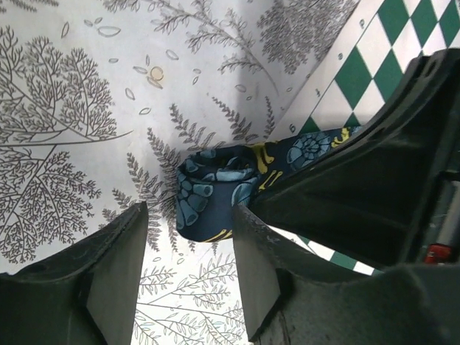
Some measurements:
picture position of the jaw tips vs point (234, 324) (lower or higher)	Higher
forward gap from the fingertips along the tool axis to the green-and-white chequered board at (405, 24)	20.0 cm
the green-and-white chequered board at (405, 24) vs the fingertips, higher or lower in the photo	Higher
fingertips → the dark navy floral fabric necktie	3.2 cm
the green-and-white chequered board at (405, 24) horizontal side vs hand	Right
